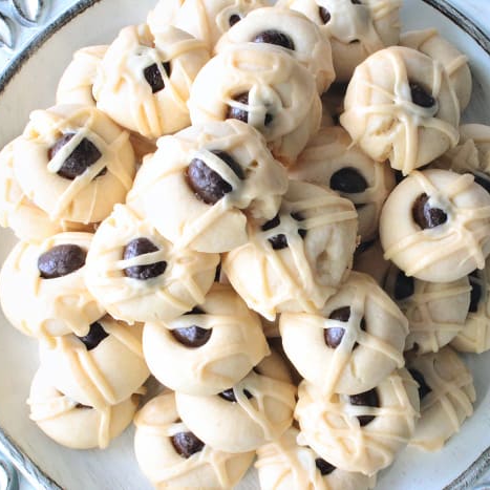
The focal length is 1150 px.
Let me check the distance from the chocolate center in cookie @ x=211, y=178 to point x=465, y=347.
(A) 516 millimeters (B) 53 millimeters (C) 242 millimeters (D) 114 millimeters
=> (D)
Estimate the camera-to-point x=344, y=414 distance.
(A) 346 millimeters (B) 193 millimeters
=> (A)
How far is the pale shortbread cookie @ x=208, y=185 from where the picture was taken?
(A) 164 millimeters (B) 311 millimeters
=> (B)
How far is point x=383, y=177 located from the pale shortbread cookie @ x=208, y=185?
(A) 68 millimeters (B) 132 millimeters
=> (A)
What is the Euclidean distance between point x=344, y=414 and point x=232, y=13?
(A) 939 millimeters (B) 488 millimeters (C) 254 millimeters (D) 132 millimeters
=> (D)
